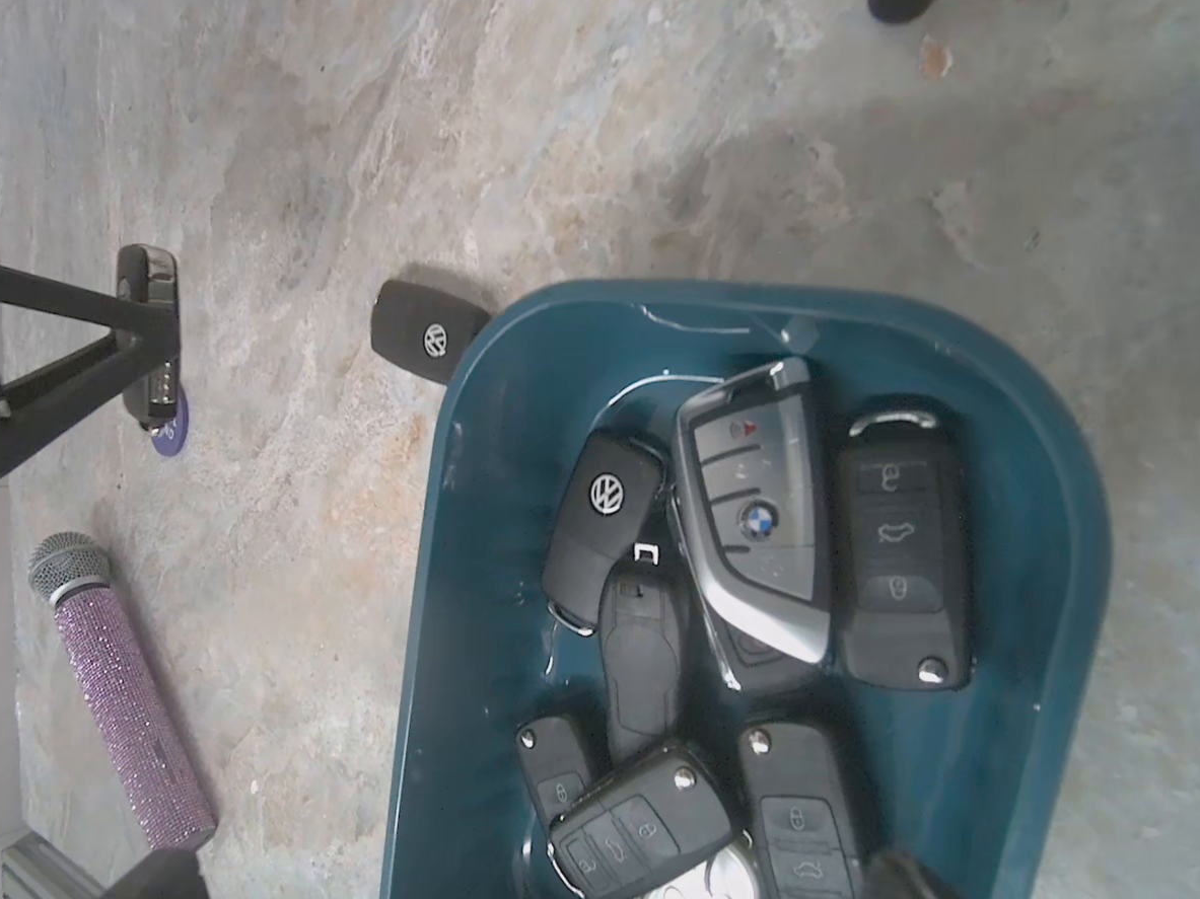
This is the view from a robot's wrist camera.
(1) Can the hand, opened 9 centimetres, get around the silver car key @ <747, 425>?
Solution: yes
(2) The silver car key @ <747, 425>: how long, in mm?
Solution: 73
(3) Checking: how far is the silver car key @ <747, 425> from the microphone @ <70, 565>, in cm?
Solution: 50.4
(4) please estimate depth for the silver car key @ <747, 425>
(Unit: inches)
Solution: 7.8
